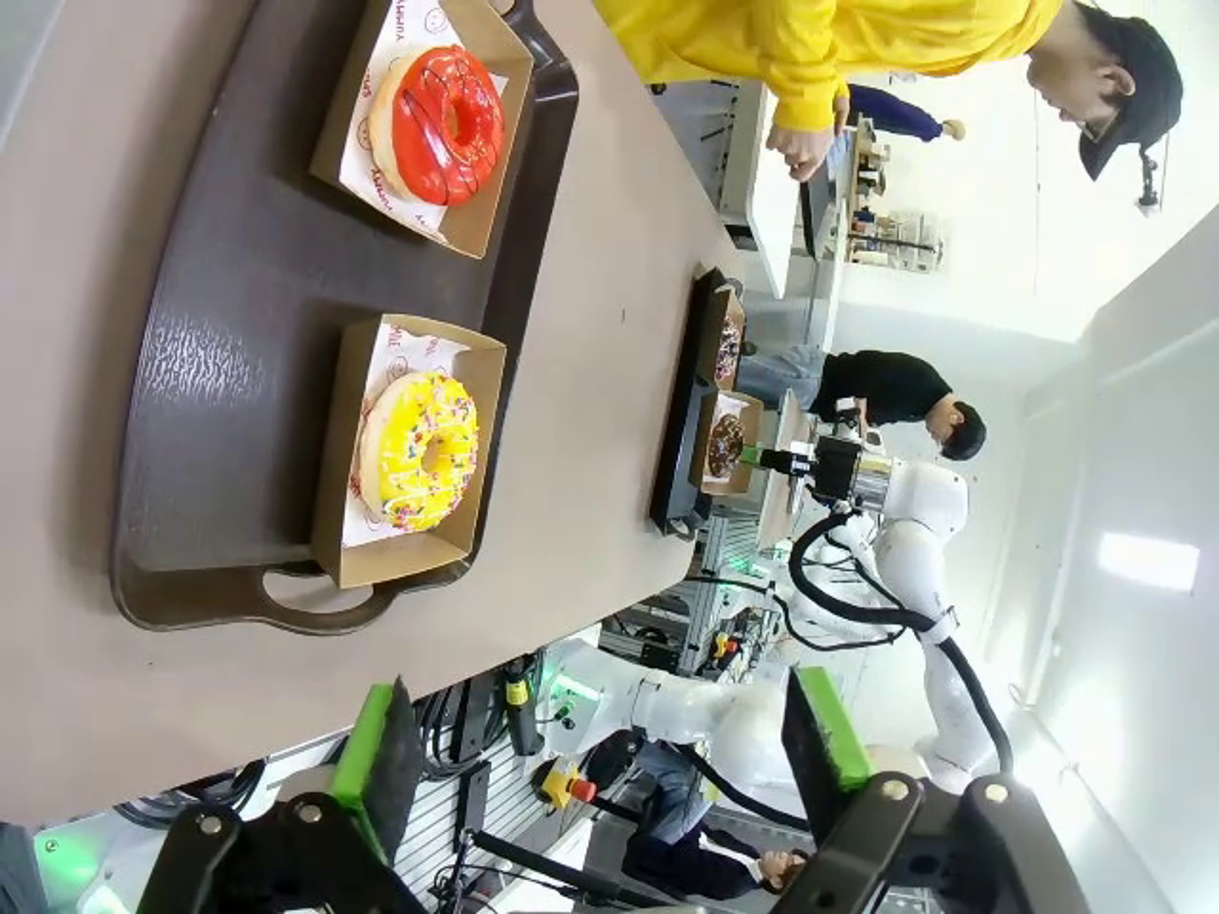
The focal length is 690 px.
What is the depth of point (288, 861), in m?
0.085
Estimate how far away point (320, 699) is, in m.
0.384
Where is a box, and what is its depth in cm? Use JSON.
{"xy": [400, 27], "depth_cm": 30.4}
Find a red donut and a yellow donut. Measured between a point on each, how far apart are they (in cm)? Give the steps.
Red donut: at (439, 113), depth ≈ 31.8 cm
Yellow donut: at (421, 427), depth ≈ 37.7 cm
Gap in the image plane ≈ 16.2 cm
Depth gap = 37.7 − 31.8 = 5.9 cm
Total distance = √(gap in the image plane² + depth gap²) = √(16.2² + 5.9²) = 17.2 cm
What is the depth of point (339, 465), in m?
0.336
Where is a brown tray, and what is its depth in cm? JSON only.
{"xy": [277, 258], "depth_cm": 29.3}
